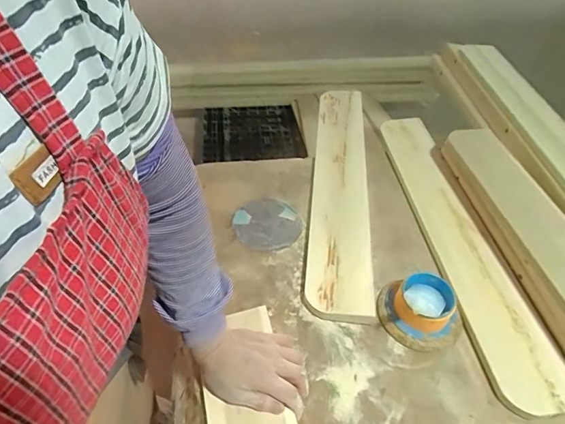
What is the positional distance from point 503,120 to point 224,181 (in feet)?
1.93

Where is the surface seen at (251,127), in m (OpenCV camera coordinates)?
(-0.146, -0.400, 1.871)

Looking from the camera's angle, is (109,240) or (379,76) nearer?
(109,240)

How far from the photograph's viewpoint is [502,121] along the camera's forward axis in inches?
32.33

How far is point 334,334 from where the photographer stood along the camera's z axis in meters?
0.54

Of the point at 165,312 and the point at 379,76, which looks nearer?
the point at 165,312

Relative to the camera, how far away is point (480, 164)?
29.10 inches

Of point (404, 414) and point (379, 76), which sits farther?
point (379, 76)

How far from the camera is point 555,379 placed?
48.7 cm

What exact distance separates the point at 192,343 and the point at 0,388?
30.0 cm

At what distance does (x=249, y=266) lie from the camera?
609 mm

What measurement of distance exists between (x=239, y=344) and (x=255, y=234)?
222 mm

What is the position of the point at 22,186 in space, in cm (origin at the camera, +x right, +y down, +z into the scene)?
(-11.7, -1.1, 17.7)

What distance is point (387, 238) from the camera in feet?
2.24

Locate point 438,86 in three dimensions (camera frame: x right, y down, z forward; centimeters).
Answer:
(73.3, -58.7, 184.6)

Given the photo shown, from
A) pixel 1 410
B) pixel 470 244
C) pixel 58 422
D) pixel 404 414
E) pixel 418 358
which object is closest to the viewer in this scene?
pixel 1 410

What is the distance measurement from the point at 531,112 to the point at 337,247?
0.53m

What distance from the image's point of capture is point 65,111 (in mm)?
193

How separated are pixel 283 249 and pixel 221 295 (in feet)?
0.66

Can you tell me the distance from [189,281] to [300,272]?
24.0 centimetres

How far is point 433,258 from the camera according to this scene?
0.64 meters

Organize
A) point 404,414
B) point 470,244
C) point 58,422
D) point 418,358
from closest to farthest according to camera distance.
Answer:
point 58,422 → point 404,414 → point 418,358 → point 470,244

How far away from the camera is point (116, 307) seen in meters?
0.23
